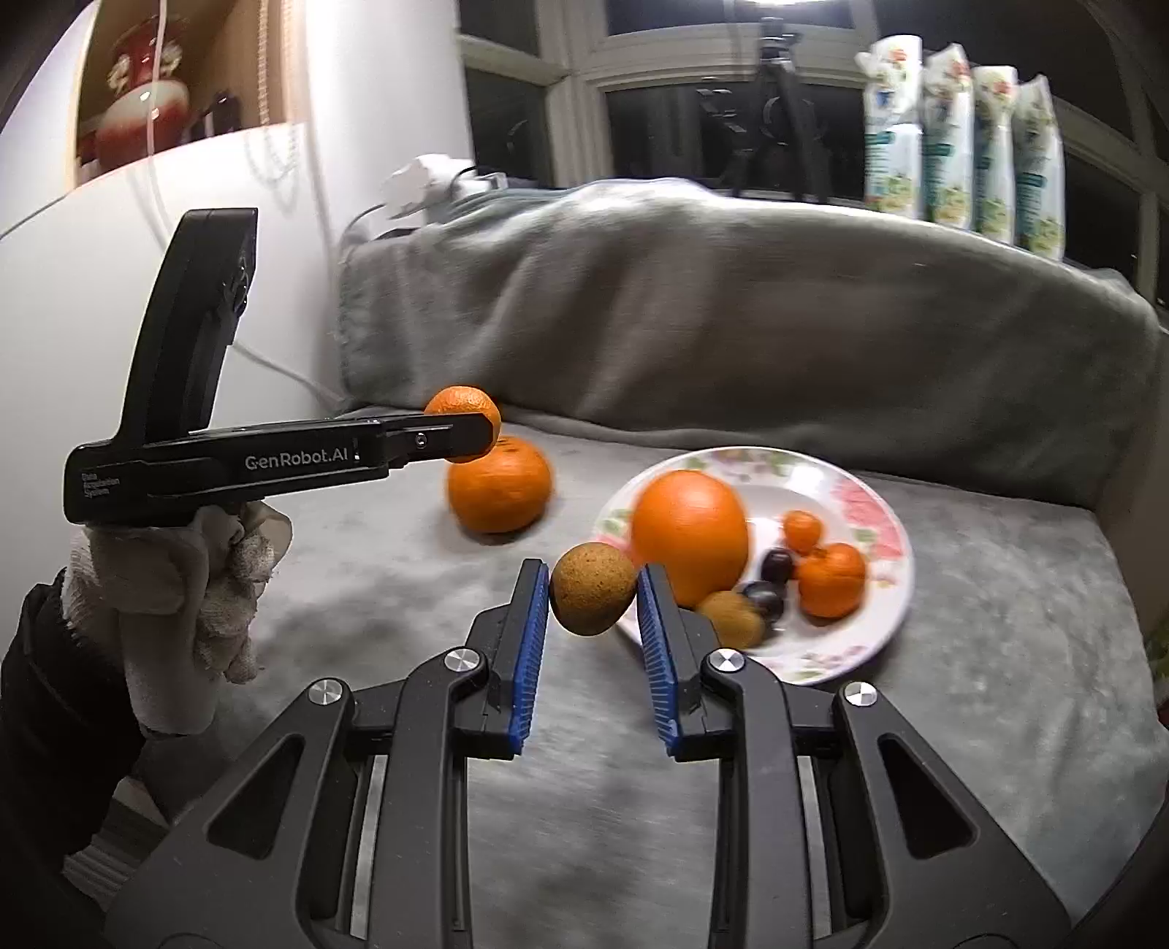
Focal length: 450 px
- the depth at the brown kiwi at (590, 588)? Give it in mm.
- It's 117 mm away.
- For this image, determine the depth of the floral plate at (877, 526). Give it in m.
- About 0.224 m from the camera.
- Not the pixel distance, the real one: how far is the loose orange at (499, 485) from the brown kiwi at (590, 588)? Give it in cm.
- Just about 17.1 cm.
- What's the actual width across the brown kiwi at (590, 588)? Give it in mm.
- 23 mm or so.
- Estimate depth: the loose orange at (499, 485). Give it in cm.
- That's 27.7 cm.
